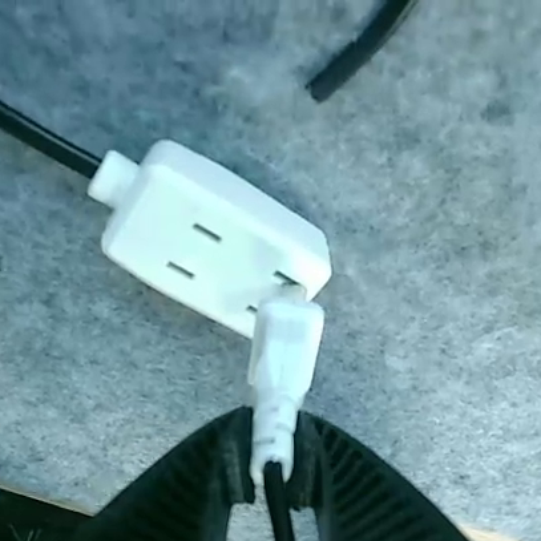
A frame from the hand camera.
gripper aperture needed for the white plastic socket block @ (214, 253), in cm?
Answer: 3.5 centimeters.
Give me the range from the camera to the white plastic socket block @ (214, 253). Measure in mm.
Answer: 148 millimeters.
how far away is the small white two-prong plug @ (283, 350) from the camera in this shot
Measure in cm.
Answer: 12.9 centimeters.
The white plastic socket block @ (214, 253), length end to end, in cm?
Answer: 5.2 centimeters.
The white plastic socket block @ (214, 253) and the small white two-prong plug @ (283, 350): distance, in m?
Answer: 0.034 meters.
